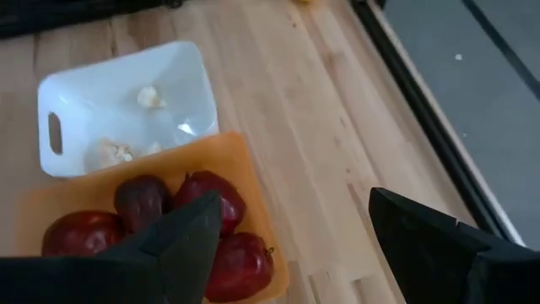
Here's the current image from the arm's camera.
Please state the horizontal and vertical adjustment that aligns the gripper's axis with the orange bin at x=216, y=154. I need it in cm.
left: 8.7 centimetres, then down: 6.7 centimetres
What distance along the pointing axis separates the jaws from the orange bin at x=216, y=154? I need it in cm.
22.6 centimetres
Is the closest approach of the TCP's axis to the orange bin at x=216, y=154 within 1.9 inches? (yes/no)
no
